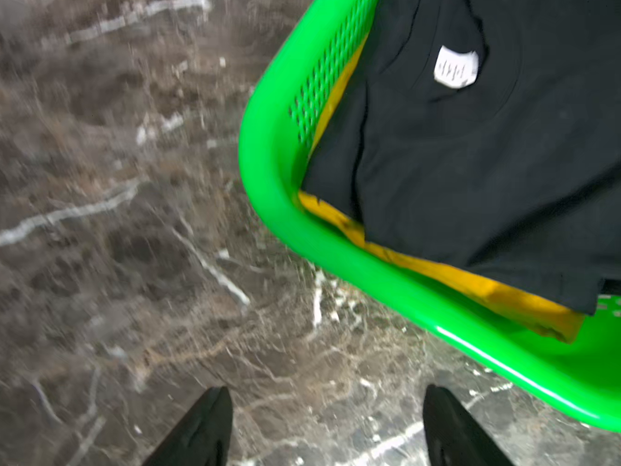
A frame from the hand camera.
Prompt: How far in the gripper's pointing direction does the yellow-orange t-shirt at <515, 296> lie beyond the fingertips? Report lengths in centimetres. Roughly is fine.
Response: 10cm

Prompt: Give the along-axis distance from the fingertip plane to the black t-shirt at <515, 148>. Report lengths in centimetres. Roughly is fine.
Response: 15cm

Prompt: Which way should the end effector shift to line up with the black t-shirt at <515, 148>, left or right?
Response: right

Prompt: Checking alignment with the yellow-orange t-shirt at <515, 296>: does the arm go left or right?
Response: right

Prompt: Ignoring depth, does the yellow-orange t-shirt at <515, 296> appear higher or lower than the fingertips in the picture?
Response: higher

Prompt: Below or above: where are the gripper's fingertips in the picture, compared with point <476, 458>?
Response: above

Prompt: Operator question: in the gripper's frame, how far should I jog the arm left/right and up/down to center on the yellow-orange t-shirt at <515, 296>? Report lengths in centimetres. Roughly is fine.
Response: right 12cm, down 4cm

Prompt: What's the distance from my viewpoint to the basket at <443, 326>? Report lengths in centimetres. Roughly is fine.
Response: 14cm

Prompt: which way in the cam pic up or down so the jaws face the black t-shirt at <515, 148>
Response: up

